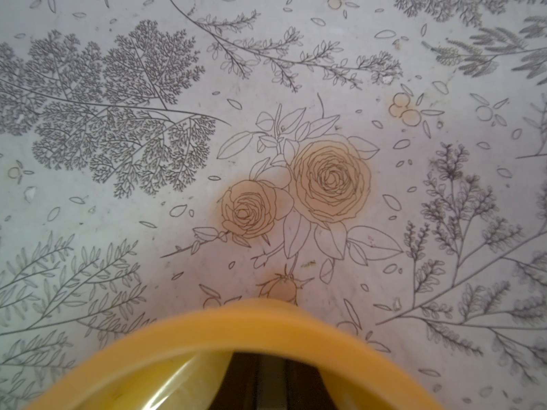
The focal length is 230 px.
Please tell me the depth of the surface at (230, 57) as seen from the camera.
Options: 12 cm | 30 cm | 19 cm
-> 12 cm
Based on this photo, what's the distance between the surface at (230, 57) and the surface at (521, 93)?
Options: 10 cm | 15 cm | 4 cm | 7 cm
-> 15 cm
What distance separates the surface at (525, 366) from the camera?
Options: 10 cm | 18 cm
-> 10 cm
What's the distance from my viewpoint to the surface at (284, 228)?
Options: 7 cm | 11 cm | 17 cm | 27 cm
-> 11 cm
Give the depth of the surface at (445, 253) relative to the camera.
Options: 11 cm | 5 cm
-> 11 cm
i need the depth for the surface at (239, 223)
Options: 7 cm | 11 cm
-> 11 cm
